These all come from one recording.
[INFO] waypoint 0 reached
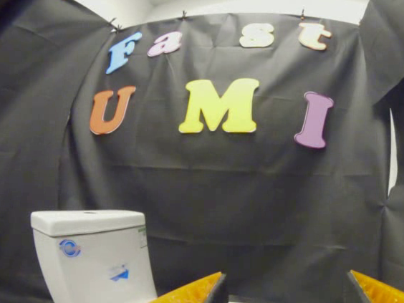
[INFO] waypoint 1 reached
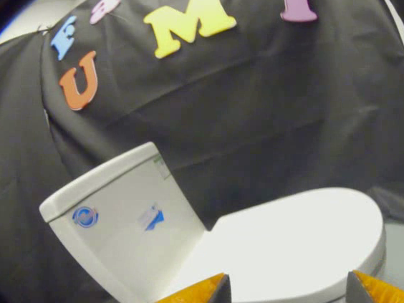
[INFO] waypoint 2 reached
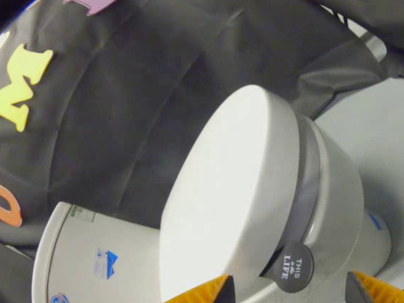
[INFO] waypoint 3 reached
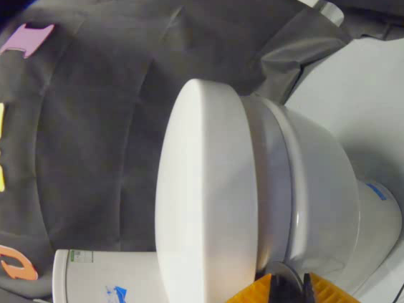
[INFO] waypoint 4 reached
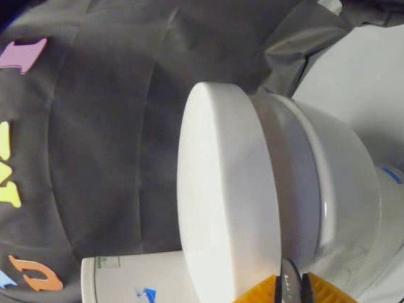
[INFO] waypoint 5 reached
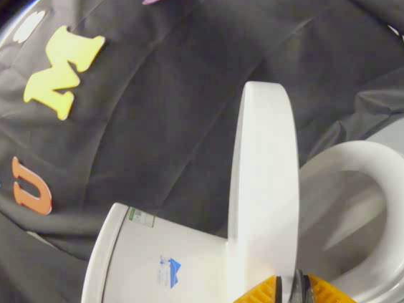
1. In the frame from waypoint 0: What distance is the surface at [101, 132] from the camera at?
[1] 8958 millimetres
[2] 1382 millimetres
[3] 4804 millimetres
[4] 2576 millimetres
2
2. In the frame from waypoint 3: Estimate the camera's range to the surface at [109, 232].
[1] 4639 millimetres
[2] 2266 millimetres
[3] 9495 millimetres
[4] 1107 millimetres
4
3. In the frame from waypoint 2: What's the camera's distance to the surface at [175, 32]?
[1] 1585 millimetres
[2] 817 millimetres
2
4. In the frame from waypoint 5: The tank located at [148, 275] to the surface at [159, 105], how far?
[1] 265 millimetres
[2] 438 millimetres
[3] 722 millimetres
3
